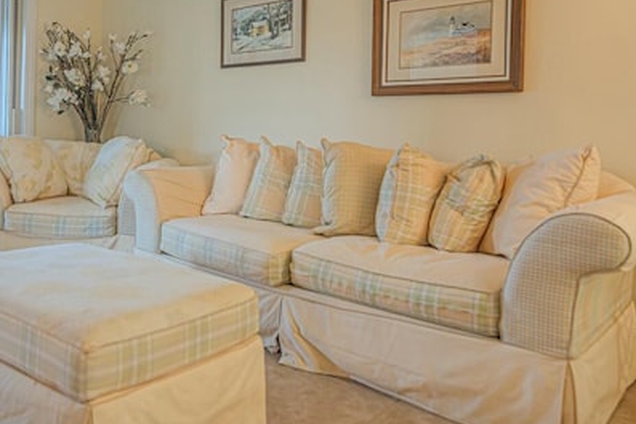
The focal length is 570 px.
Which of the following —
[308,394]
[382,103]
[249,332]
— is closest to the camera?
[249,332]

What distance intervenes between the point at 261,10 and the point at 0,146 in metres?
1.88

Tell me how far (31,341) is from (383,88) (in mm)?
2286

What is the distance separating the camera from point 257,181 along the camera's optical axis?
9.91 feet

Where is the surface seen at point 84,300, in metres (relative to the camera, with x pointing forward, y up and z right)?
(1.46, -0.23, -0.62)

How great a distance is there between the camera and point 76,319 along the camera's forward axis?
4.38ft

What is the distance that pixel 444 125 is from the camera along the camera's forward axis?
2991 millimetres

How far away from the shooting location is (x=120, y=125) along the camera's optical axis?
4.53m

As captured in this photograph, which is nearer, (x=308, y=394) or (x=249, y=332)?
(x=249, y=332)

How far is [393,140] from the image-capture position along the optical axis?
315 centimetres

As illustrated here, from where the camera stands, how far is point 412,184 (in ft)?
8.01

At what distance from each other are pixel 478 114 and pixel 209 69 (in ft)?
6.33

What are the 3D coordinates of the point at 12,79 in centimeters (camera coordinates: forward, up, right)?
(411, 102, -234)

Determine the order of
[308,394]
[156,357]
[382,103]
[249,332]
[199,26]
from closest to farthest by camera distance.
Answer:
[156,357] → [249,332] → [308,394] → [382,103] → [199,26]

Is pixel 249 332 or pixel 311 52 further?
pixel 311 52

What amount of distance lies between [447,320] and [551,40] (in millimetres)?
1486

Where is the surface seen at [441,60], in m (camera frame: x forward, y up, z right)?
(2.94, 0.77, 0.61)

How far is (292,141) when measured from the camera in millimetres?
3546

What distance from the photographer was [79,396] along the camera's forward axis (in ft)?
4.11

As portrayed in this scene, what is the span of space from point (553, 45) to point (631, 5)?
0.32 meters

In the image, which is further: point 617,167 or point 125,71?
point 125,71

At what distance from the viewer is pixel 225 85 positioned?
152 inches

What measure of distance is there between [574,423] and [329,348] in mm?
853
